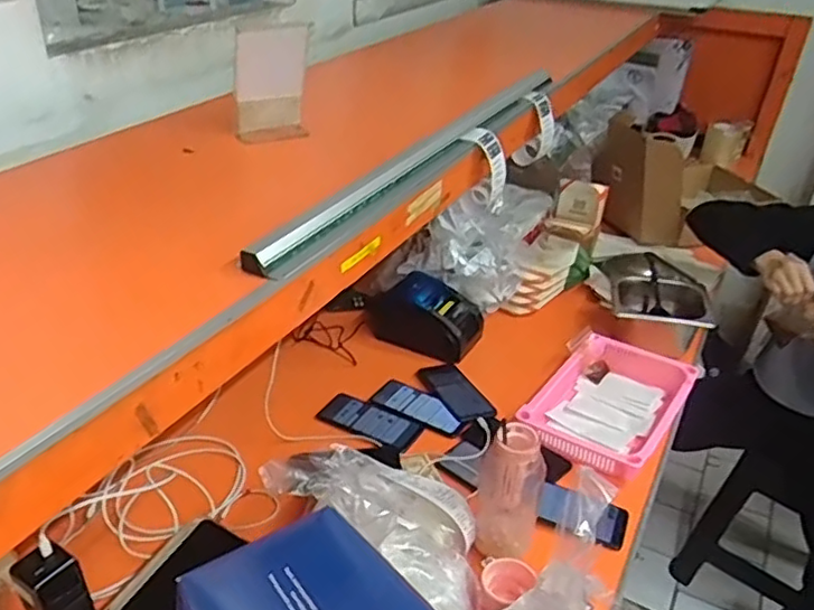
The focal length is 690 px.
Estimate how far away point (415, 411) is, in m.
1.159
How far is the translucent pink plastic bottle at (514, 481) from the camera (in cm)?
86.9
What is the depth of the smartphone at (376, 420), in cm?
114.4
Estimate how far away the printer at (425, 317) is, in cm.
132.2
